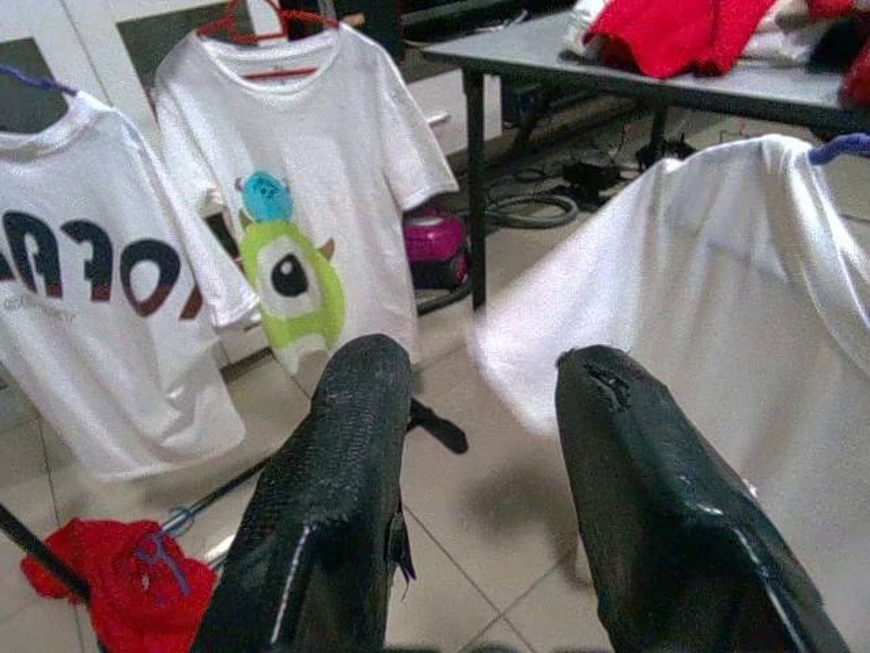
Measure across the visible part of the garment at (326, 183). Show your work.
Physical span: about 32.8 cm
Opposite edges: (234, 236), (427, 127)
Span in the image = sqrt((427 - 234)^2 + (236 - 127)^2) = 222 px
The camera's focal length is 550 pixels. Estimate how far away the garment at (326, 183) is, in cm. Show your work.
Depth = focal length * physical span / span in the image = 550 * 32.8 / 222 = 81.3 cm
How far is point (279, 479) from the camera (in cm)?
6.4
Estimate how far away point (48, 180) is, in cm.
56.5
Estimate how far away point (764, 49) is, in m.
0.591
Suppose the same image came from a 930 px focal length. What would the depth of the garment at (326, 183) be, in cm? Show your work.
Depth = focal length * physical span / span in the image = 930 * 32.8 / 222 = 137.4 cm
